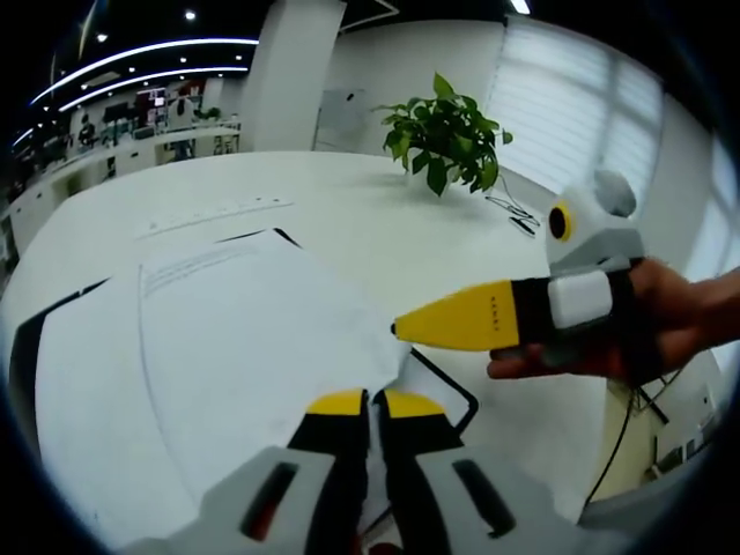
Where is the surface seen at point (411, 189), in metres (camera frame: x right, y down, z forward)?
(0.115, -0.268, 0.698)

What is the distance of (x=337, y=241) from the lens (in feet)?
1.076

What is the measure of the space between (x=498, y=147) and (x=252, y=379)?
2399 millimetres

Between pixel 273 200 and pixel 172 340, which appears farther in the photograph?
pixel 273 200

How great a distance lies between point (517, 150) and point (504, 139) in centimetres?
155.2

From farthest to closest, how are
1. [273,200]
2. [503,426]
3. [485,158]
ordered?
[485,158] → [273,200] → [503,426]

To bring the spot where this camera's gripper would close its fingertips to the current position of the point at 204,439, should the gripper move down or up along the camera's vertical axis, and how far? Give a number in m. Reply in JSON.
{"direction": "down", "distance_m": 0.035}

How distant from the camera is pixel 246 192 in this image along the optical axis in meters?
0.419

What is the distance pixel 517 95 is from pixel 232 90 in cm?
714.3

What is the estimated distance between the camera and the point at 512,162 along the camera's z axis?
174.5 centimetres

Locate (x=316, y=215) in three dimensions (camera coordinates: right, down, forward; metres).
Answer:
(-0.094, -0.102, 0.385)

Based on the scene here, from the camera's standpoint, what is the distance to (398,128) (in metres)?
0.617

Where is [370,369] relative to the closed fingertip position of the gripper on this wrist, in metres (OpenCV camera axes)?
(-0.005, 0.006, 0.047)

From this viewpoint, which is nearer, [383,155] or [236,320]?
[236,320]

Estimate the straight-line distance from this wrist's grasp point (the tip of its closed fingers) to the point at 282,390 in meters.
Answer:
0.064

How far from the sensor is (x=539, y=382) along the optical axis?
0.629 ft

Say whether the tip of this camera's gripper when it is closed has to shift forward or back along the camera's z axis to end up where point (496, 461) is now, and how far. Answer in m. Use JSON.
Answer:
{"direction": "back", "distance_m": 0.070}

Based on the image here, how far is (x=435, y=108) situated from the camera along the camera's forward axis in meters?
0.546

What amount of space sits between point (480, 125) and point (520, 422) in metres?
0.712

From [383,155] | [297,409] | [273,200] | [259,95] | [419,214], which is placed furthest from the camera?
[383,155]

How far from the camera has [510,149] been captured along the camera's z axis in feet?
5.622

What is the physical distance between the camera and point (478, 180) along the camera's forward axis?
679 millimetres

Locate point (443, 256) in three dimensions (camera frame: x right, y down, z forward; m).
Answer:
(0.109, -0.033, 0.366)

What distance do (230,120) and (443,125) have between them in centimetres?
540.3

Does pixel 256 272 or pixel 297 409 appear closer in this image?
pixel 297 409

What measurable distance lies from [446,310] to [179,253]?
11.26 inches

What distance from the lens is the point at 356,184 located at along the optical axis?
60.2cm
